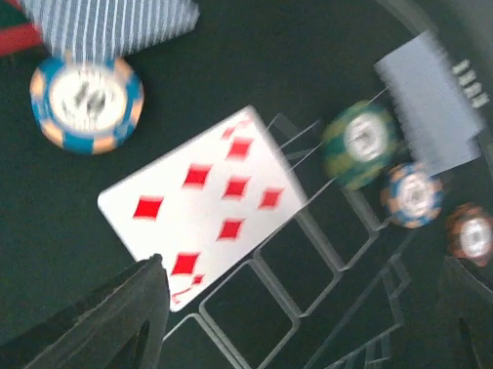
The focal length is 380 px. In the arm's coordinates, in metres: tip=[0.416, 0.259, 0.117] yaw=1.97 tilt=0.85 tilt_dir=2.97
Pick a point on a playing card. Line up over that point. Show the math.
Playing card: at (204, 203)
Spot straight below the gripper: (192, 258)
Offset right in the image ≈ 0.004 m
Offset up in the image ≈ 0.025 m
Image right, in the arm's axes = (cos(yaw), sin(yaw)) = (cos(1.97), sin(1.97)) = (-0.389, 0.921)
Image up, in the arm's axes = (-sin(yaw), cos(yaw)) = (-0.921, -0.389)
Move = offset right · image right + offset up · image up = 0.004 · (-0.389, 0.921) + 0.025 · (-0.921, -0.389) = (-0.025, -0.006) m
Goal = tip + move = (0.416, 0.259) + (-0.025, -0.006) = (0.391, 0.253) m
Distance to move = √((-0.025)² + (-0.006)²) = 0.026 m
Lined up to begin with (within 0.02 m)? 0.026 ≥ 0.02, so no
